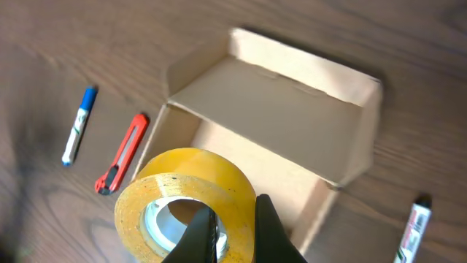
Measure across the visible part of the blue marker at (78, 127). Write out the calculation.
Physical size ≈ 14.2 cm
Opposite edges: (65, 165), (92, 87)
Apparent size = √((92 − 65)² + (165 − 87)²) = 83 px
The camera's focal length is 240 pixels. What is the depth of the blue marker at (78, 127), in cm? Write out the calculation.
Depth = focal length × physical size ÷ apparent size = 240 × 14.2 ÷ 83 = 41.1 cm
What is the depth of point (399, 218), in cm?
27.7
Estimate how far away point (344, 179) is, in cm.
20.8
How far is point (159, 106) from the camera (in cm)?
37.2
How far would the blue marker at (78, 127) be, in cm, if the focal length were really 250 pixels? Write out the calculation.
Depth = focal length × physical size ÷ apparent size = 250 × 14.2 ÷ 83 = 42.8 cm
